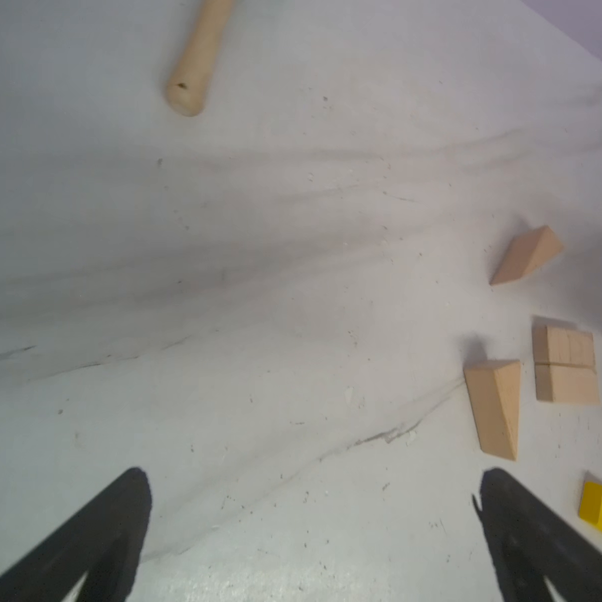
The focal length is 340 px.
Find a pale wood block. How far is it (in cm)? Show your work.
Position in the image: (492, 379)
Opposite edges: (492, 361), (492, 454)
Size in the image = 454 - 361 = 93 px
Physical size ≈ 6.4 cm
Distance from the camera = focal length · physical size / size in the image = 340 · 6.4 / 93 = 23.4 cm
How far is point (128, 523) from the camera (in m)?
0.085
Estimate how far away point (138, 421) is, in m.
0.178
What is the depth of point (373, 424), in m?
0.226
